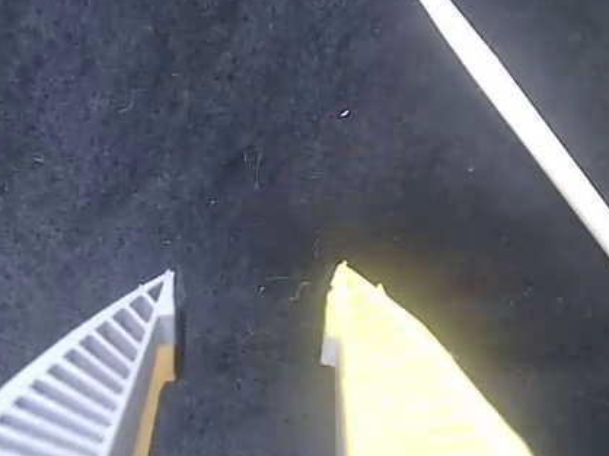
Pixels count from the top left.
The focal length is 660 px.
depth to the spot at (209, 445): 160 millimeters
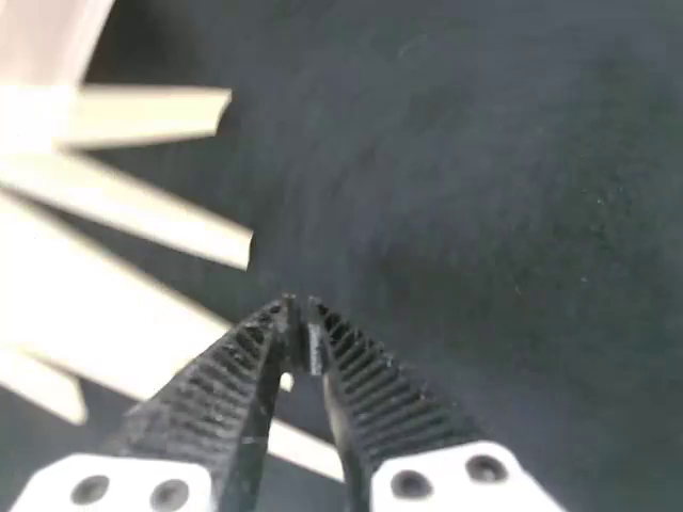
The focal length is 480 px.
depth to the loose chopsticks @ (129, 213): 160 millimeters
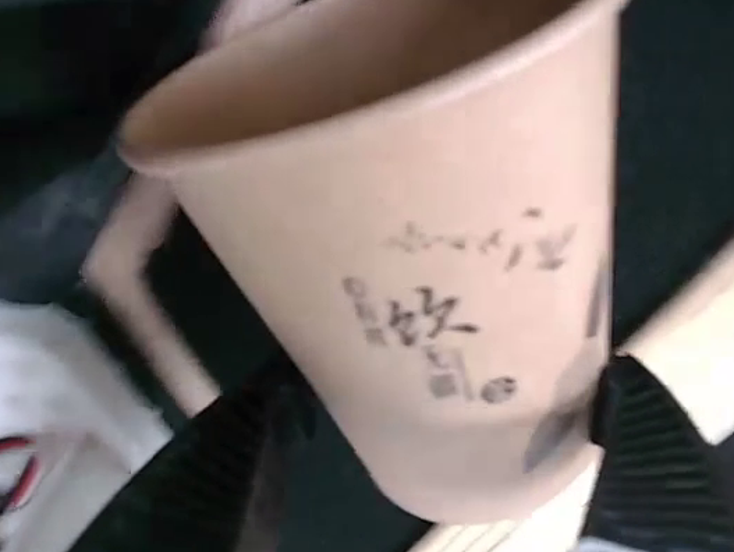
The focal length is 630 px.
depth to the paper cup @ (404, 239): 82 millimeters
